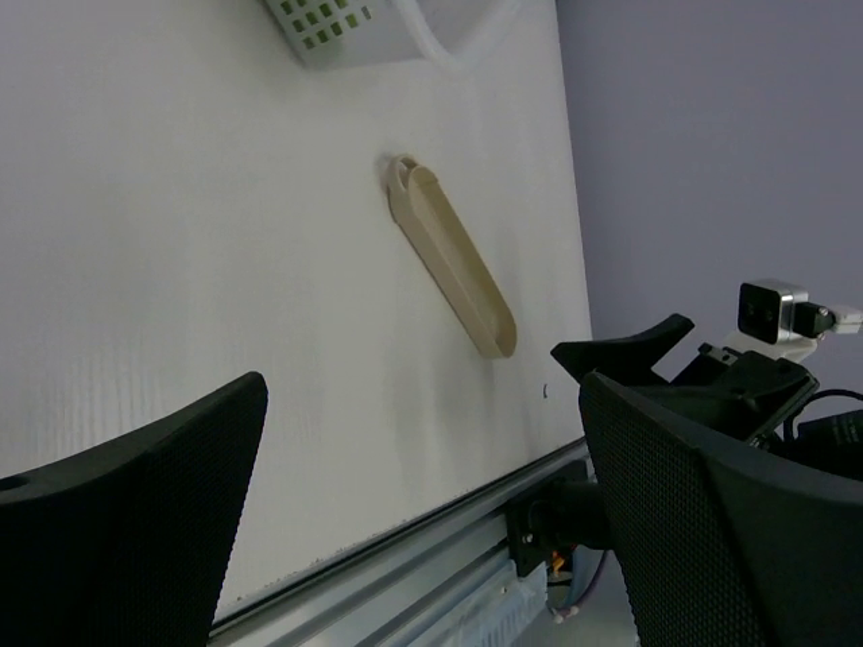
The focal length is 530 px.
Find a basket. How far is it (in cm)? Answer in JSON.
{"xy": [331, 33], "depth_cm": 28.8}
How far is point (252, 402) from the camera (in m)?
0.143
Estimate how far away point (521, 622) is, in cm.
47.2
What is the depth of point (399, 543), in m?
0.351
